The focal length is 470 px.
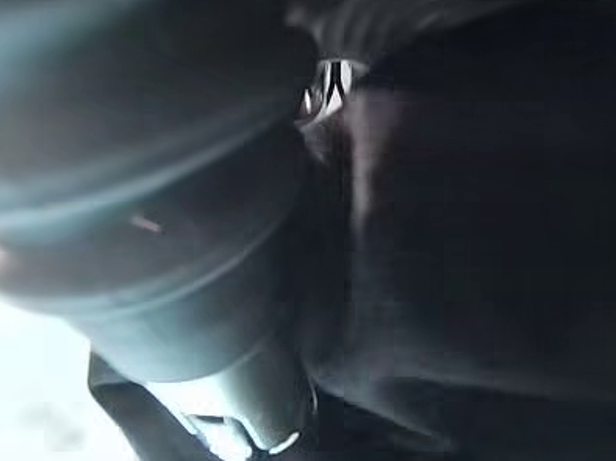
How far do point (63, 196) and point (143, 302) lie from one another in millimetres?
18

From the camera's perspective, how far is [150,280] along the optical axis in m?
0.064

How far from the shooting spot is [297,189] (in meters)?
0.072

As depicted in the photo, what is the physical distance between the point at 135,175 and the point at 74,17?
0.016m

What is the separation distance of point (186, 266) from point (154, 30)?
0.027m

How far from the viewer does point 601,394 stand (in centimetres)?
6.5

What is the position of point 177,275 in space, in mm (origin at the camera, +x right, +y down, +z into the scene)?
(-17, 6, 64)

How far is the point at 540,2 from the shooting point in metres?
0.089

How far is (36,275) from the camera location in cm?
6.3

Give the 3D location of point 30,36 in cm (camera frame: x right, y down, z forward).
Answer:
(-2.6, -1.8, 4.9)

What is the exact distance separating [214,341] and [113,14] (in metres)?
0.047

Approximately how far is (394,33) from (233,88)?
0.178 ft

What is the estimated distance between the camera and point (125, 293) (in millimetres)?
64

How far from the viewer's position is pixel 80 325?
71 mm

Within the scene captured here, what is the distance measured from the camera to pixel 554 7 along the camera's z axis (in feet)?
0.282

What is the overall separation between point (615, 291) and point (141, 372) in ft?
0.249

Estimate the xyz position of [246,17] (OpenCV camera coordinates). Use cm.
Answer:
(-0.7, -2.4, 5.8)

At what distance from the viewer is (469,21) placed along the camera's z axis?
0.094 metres
